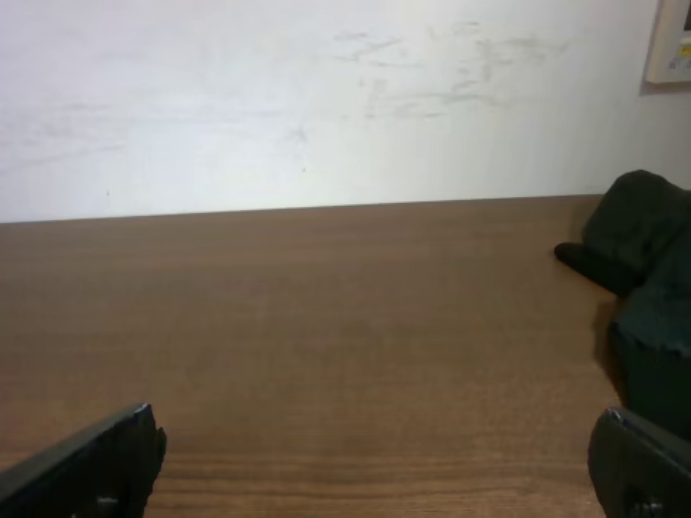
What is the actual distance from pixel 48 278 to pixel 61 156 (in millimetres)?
187

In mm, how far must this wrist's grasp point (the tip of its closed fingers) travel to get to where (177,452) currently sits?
255

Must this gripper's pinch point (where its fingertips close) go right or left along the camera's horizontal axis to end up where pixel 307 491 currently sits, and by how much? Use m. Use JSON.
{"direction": "left", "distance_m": 0.027}

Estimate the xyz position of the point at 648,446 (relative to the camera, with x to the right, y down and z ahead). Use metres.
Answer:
(0.050, 0.031, 0.073)

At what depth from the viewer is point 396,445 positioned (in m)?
0.294

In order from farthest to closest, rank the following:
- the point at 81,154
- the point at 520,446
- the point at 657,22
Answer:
the point at 81,154, the point at 657,22, the point at 520,446

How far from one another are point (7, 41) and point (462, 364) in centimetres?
61.6

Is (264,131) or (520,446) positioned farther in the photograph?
(264,131)

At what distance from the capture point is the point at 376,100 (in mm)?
567

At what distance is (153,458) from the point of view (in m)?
0.096

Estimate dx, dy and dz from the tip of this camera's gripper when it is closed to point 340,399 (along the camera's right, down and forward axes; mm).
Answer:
(-9, 65, 236)

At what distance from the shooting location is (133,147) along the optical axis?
611 millimetres

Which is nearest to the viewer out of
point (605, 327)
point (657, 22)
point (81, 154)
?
point (605, 327)

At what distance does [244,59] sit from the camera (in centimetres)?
55.3

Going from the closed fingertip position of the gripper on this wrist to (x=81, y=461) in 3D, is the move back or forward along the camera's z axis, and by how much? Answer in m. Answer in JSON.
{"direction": "back", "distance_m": 0.022}

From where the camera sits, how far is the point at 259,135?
596 mm

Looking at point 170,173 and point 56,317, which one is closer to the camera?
point 56,317

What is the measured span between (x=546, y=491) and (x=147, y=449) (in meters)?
0.241

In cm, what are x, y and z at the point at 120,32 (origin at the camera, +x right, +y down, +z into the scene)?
(-25.6, -25.9, 54.6)

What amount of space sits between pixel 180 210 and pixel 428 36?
39.1 cm

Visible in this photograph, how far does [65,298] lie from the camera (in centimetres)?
48.4

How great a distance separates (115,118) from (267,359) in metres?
0.401

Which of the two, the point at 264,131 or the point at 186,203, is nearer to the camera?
the point at 264,131

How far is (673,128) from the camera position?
0.561 meters

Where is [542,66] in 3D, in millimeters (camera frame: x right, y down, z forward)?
(233, -227, 536)

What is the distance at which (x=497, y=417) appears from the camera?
11.95 inches

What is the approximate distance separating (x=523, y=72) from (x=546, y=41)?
41 millimetres
